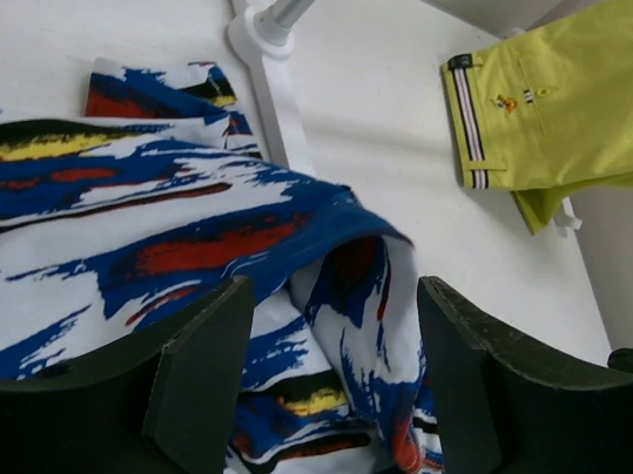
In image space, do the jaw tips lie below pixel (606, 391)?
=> No.
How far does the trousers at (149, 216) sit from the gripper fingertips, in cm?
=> 18.7 cm.
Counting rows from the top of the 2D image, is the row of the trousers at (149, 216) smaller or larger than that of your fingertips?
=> Smaller.
